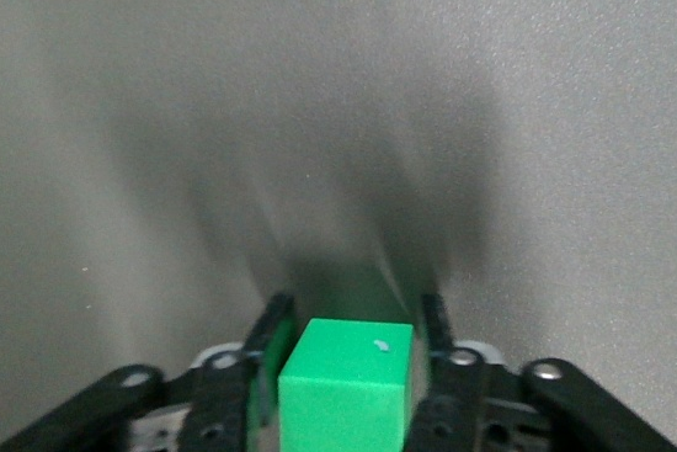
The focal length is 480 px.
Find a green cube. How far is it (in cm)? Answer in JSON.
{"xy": [350, 381], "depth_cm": 12.5}
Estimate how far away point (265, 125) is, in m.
0.15
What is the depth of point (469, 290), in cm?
15.0
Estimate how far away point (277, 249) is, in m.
0.15
